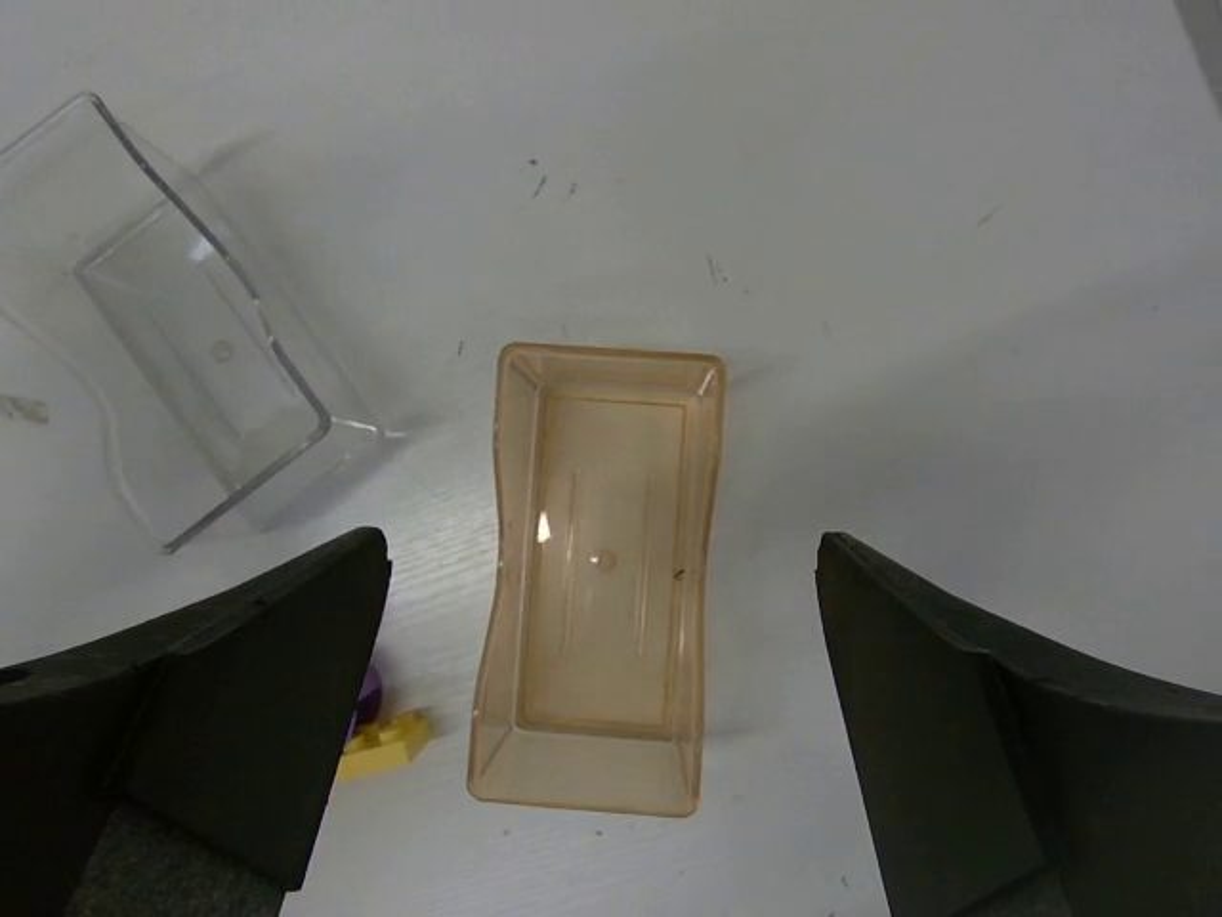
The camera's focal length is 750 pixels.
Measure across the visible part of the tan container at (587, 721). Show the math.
Real span ≈ 15.9 cm
Edge pixels: (581, 807), (616, 350)
Span in pixels = √((616 − 581)² + (807 − 350)²) = 458 px
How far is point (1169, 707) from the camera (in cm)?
6.4
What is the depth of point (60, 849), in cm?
6.7
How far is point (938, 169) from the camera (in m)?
0.33
